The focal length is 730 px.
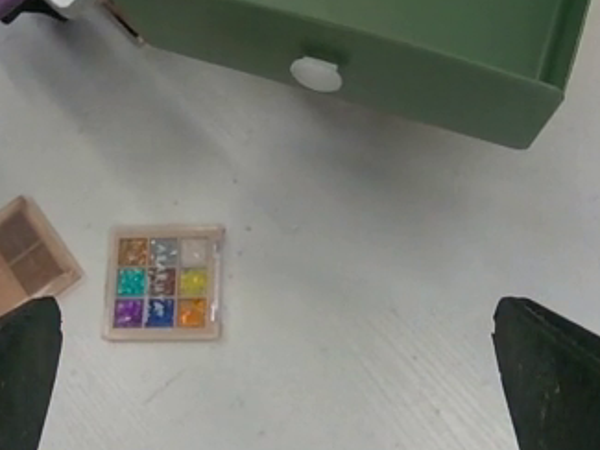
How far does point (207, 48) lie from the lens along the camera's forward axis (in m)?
0.309

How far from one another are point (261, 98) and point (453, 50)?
18.5cm

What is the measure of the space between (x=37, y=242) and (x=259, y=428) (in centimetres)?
18.0

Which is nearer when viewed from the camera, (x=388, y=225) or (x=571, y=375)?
(x=571, y=375)

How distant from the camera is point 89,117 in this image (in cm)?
48.1

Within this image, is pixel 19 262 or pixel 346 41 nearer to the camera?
pixel 346 41

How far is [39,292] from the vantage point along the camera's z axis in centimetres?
44.3

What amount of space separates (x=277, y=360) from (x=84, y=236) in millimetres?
145

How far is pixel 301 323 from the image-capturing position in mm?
432

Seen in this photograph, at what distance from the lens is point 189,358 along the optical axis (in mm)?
429

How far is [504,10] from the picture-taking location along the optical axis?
0.321 metres

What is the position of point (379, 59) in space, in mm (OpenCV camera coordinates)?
(30, -62, 272)

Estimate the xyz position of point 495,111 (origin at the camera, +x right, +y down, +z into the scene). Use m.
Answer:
(0.074, -0.043, 0.277)

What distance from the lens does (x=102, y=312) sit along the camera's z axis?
44.0cm

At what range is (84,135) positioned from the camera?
47.7 cm

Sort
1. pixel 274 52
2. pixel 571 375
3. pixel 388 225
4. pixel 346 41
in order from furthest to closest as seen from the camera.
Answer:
1. pixel 388 225
2. pixel 274 52
3. pixel 346 41
4. pixel 571 375

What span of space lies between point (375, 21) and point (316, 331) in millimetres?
189

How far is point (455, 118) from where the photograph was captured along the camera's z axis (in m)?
0.293

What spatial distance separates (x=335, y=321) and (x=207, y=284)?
80 mm

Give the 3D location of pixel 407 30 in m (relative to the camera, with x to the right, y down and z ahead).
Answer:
(0.047, -0.087, 0.321)

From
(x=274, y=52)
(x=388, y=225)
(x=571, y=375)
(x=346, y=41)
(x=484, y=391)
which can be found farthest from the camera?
(x=388, y=225)

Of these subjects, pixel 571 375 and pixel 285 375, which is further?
pixel 285 375

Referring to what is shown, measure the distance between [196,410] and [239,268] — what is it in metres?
0.087
